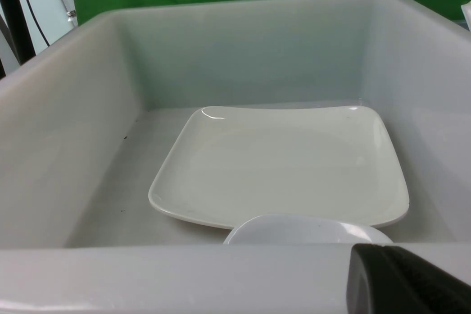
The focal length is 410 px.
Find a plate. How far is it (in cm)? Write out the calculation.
Location: (304, 161)
Endpoints: (161, 167), (400, 167)
Size in the image = 400 - 161 = 239 px
Real size ~ 25.4 cm
Distance from the camera = focal length * real size / size in the image = 410 * 25.4 / 239 = 43.6 cm
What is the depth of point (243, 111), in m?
0.57
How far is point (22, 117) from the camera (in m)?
0.33
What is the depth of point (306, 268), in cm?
14.5
